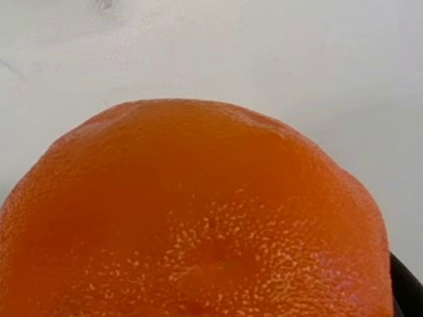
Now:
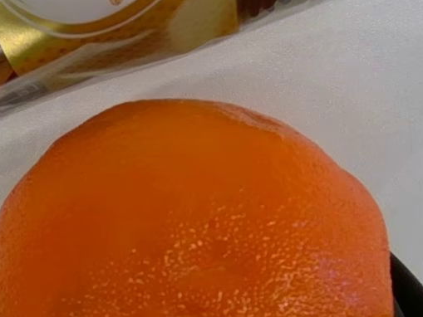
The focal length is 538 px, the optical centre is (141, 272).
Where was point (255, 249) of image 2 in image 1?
moved
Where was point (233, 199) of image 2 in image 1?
moved
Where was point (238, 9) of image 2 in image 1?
out of view
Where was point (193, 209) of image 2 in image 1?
moved
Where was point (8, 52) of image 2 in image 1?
out of view
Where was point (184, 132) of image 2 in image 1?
moved
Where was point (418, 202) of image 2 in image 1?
out of view
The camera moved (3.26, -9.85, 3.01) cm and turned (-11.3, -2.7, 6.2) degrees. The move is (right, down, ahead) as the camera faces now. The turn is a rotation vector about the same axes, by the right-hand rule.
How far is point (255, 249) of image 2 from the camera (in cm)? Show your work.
In image 1: it moved, so can't triangulate
Estimated depth ≈ 7.2 cm
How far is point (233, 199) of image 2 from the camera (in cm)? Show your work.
In image 1: it moved, so can't triangulate
Estimated depth ≈ 7.4 cm
